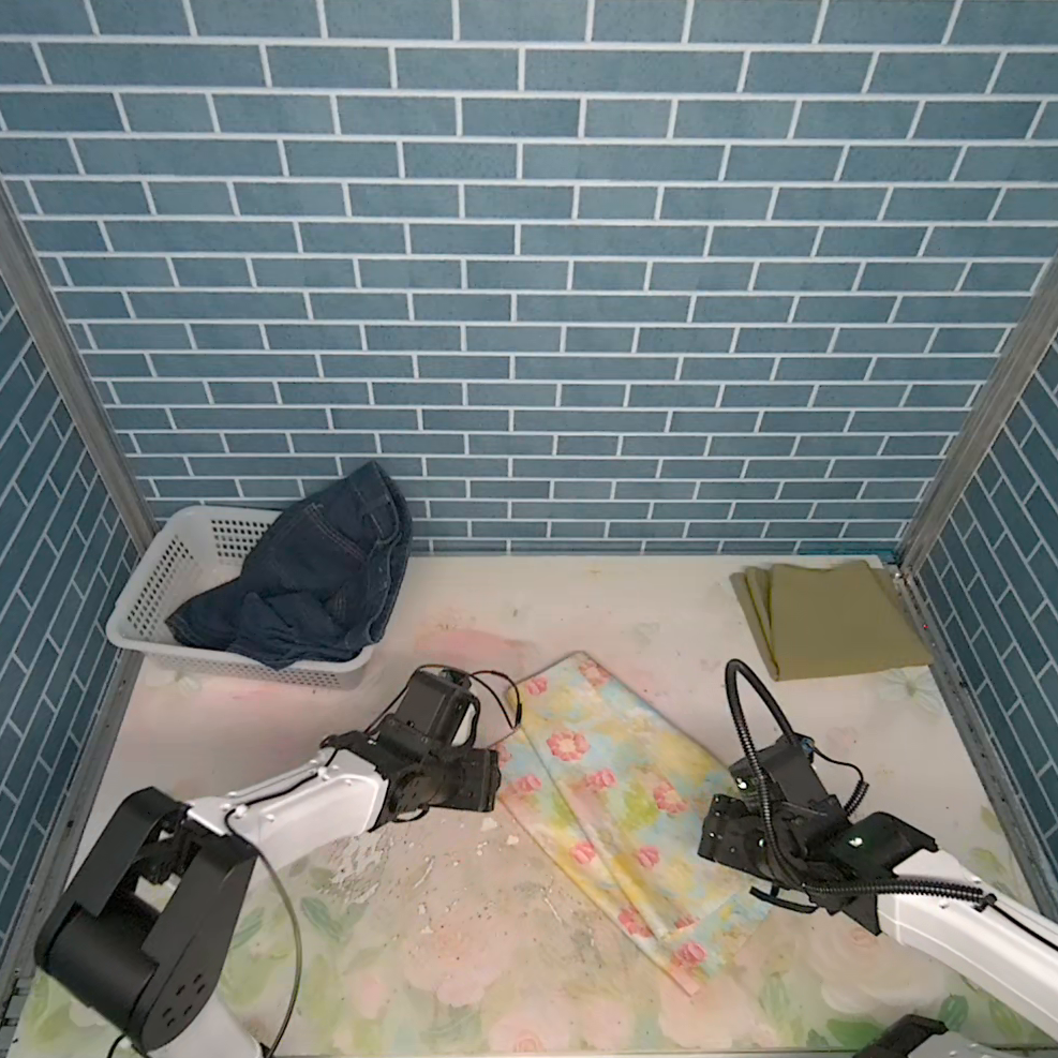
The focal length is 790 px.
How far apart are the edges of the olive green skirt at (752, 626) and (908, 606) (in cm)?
23.2
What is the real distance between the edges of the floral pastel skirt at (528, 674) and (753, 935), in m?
0.415
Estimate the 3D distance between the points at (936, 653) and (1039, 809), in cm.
27.9
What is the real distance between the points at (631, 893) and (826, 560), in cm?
67.2
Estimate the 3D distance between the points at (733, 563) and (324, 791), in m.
0.840
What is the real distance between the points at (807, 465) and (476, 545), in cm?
51.3
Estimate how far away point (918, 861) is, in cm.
58.0
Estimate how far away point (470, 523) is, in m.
1.244
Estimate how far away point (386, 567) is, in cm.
104.6
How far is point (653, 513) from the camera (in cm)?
122.0
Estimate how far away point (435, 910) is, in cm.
88.9
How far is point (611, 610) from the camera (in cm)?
118.0
